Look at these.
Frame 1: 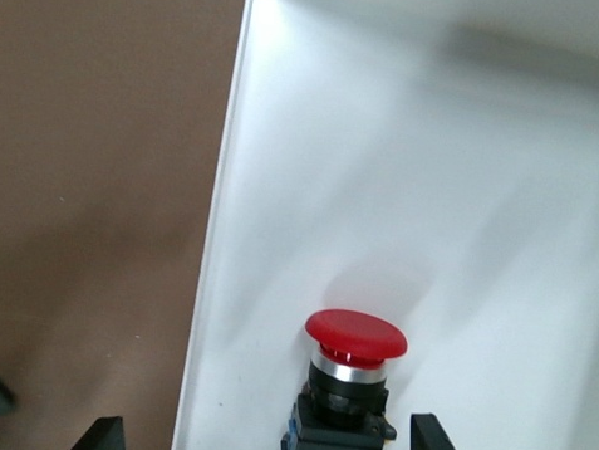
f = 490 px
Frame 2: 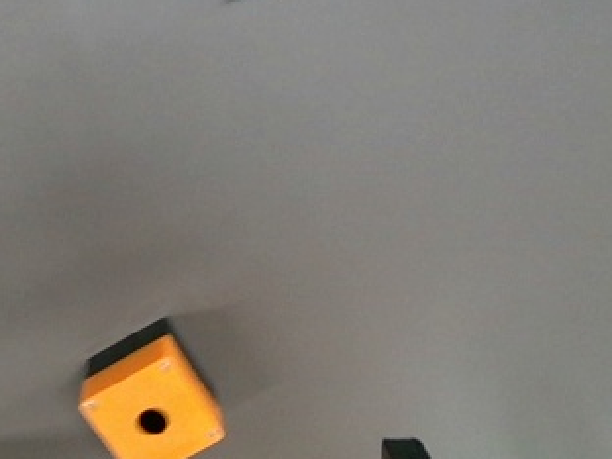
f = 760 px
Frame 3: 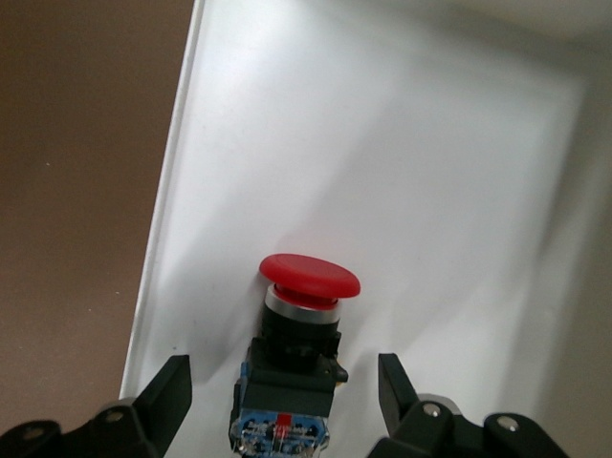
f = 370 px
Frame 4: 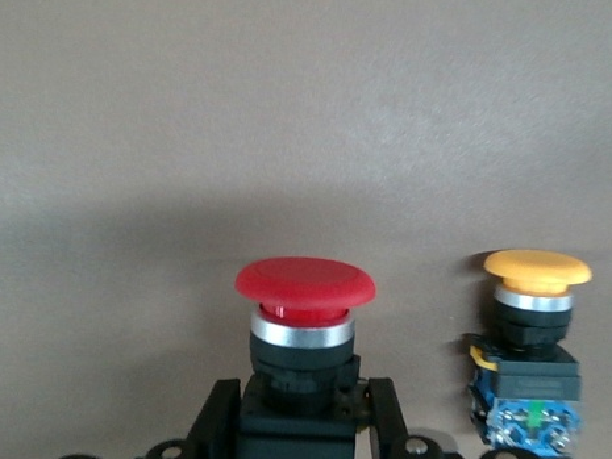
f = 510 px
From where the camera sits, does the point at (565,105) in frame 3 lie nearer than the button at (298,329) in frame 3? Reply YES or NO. NO
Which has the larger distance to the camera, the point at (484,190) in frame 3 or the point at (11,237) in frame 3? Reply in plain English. The more distant is the point at (11,237) in frame 3.
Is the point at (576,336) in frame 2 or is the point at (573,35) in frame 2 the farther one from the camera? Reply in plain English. The point at (576,336) in frame 2.
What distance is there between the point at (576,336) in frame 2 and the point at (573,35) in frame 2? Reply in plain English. About 241mm.
